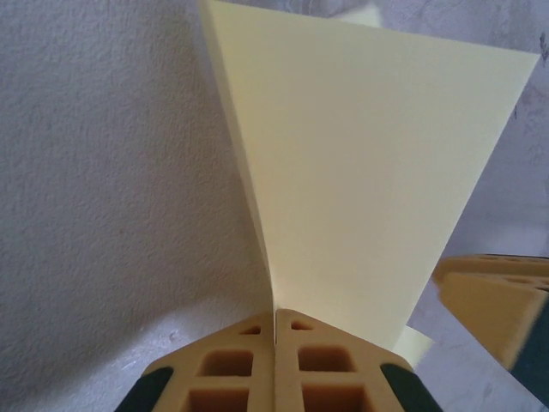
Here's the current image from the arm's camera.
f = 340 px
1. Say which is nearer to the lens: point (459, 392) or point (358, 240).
point (358, 240)
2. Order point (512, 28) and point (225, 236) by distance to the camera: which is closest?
point (225, 236)
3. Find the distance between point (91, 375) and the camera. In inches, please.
3.5 inches
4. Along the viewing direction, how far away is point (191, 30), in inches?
3.6 inches
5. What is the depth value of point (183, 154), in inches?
3.8 inches
